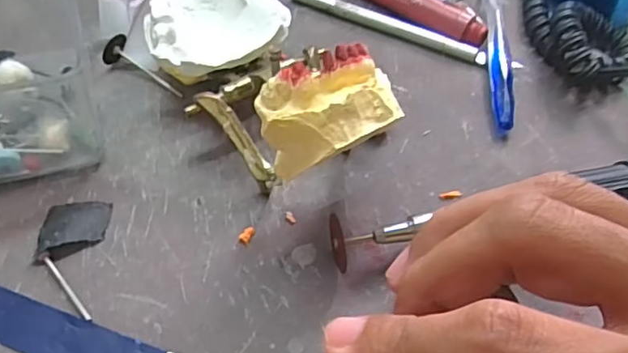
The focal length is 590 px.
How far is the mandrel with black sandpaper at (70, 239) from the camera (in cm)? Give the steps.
Edges: (102, 201), (82, 319)
Actual size ≈ 5.1 cm
Size in pixels = sqrt((102 - 82)^2 + (319 - 201)^2) = 120 px
Distance = focal length * actual size / size in pixels = 590 * 5.1 / 120 = 25.1 cm
